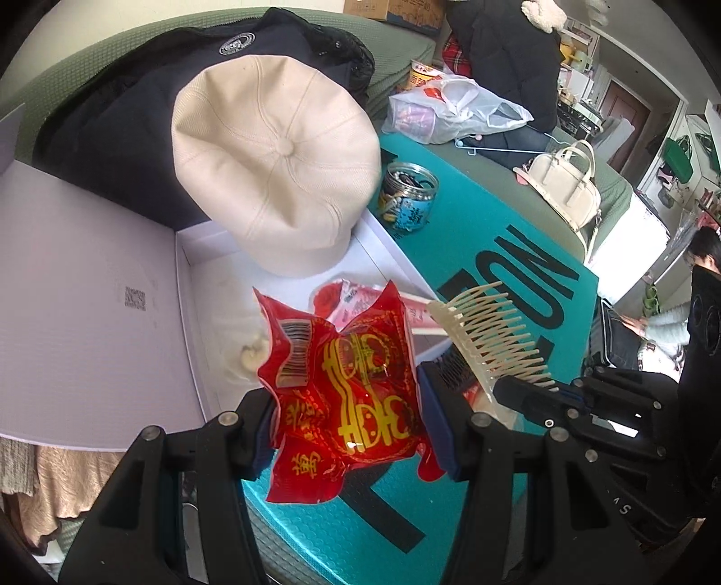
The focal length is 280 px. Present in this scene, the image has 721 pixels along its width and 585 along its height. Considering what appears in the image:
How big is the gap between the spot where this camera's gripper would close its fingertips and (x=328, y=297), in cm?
17.5

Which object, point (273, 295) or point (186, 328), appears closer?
point (186, 328)

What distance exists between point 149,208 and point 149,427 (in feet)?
0.805

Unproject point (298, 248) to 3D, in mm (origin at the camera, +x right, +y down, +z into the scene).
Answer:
(-53, -38, 251)

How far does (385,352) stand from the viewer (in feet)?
0.409

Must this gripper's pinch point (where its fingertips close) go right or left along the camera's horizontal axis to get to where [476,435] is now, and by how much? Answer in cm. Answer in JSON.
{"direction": "right", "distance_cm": 3.8}

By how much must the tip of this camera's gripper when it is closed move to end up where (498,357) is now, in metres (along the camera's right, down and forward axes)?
(0.081, 0.004, 0.009)

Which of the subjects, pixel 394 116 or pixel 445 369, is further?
pixel 394 116

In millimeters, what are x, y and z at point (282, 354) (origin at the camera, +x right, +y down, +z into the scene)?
(-28, 25, 100)

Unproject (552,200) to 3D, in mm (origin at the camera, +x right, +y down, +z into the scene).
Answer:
(544, -247, 597)

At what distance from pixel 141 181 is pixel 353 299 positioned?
0.820ft

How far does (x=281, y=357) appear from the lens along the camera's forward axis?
100mm

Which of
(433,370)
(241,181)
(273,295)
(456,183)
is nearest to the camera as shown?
(433,370)

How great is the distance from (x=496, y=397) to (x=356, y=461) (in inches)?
3.52

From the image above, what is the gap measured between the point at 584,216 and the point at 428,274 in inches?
22.91

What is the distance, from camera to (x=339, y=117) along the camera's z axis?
26.2 cm

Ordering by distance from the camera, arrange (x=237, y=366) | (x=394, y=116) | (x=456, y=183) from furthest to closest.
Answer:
1. (x=394, y=116)
2. (x=456, y=183)
3. (x=237, y=366)

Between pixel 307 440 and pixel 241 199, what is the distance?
179mm

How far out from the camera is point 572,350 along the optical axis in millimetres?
307

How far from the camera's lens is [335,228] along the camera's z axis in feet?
0.803

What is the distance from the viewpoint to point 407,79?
0.695m

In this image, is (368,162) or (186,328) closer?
(186,328)

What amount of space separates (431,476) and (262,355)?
0.185 metres

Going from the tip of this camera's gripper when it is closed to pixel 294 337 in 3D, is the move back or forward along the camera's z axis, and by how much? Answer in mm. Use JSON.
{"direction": "back", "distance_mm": 22}

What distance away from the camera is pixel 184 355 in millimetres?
180

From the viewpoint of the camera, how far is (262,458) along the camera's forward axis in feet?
0.240

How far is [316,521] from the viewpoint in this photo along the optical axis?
16.8 cm
